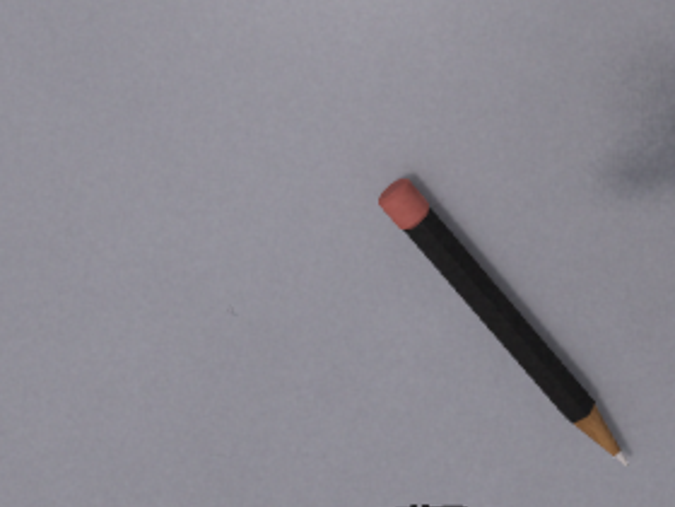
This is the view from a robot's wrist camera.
Input: Relative to the camera, is the spot at (177,406) farther off than the spot at (333,155)? Write 1 for yes and 0 for no.
Output: 1
Input: Tell me the distance from the viewpoint to the pencil at pixel (495,310). [m]
Output: 0.247 meters
Input: Give me the range from the camera to the spot at (613,443). [m]
Output: 0.263 meters
Input: Measure the straight-line distance from the spot at (333,155) to the pencil at pixel (495,310). [m]
Output: 0.054 meters
Input: how far behind the spot at (548,204), depth-wise, is the spot at (116,351)? [m]
Output: 0.051 meters
Input: How far away from the viewer does the spot at (666,307) sit? [m]
Output: 0.247 meters
Input: Under 0.4 meters from the camera, the spot at (478,121)? Write 1 for yes and 0 for no.
Output: 1
